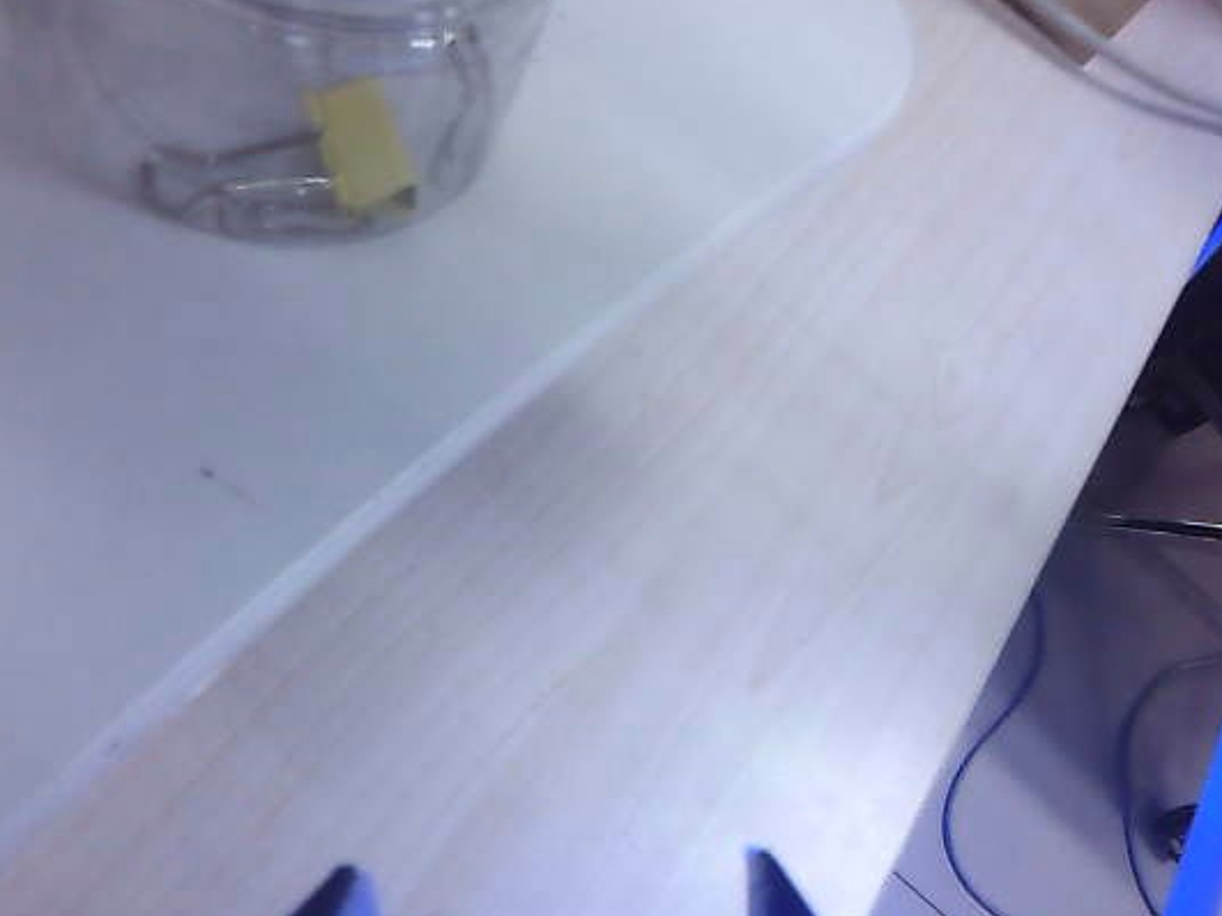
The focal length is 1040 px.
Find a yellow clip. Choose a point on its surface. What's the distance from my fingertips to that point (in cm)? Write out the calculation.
Where the fingertips would meet: pixel (559, 889), depth ≈ 9.5 cm
Yellow clip: pixel (369, 162), depth ≈ 22.2 cm
Ahead = object depth - fingertip depth = 22.2 - 9.5 = 12.7 cm
Right of the fingertips ≈ -5.3 cm
Down from the fingertips ≈ -10.3 cm
Total distance = √(ahead² + right² + down²) = √(12.7² + (-5.3)² + (-10.3)²) = 17.2 cm
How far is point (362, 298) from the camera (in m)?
0.210
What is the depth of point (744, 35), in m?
0.286
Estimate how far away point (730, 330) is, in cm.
32.1
